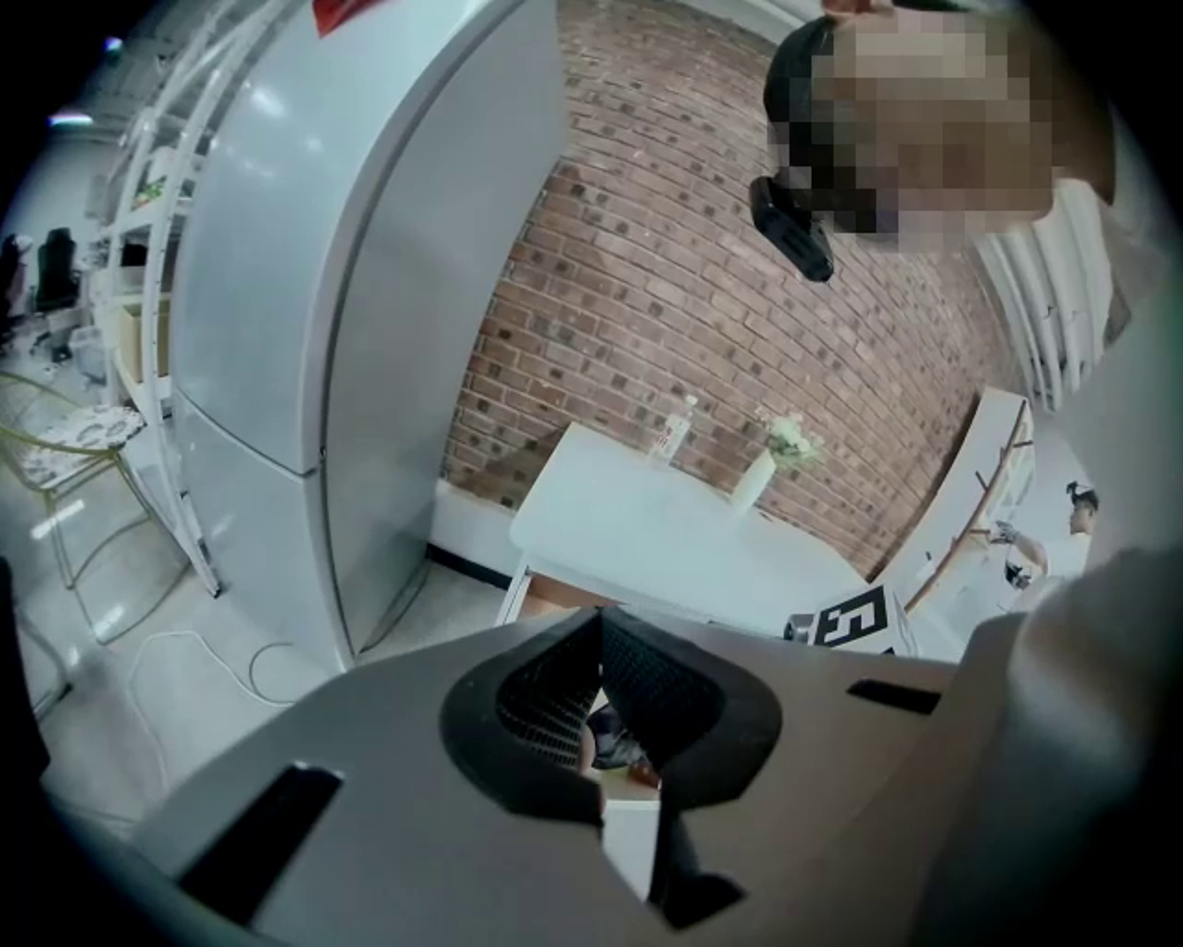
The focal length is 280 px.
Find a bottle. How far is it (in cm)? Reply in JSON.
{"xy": [679, 418], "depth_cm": 71.8}
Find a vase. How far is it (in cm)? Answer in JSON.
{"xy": [758, 474], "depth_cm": 74.0}
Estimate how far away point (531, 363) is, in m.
0.778
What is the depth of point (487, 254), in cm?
50.8
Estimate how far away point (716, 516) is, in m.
0.670
